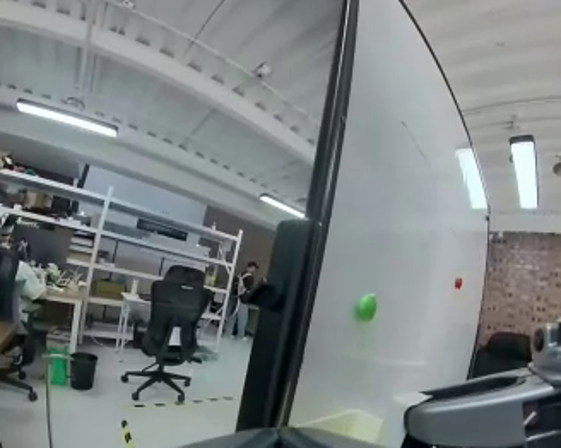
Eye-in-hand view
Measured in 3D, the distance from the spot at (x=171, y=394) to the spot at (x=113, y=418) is 2.7 ft.
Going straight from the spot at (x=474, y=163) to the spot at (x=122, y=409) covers 10.4 ft.
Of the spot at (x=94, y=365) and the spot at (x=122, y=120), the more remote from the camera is the spot at (x=122, y=120).
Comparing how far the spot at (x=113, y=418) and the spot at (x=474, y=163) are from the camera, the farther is the spot at (x=113, y=418).
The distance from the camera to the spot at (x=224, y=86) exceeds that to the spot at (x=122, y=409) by 4.2 ft.
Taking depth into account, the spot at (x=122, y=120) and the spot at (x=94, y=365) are 12.5 ft apart.
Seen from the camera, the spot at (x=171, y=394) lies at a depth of 7.8 ft.
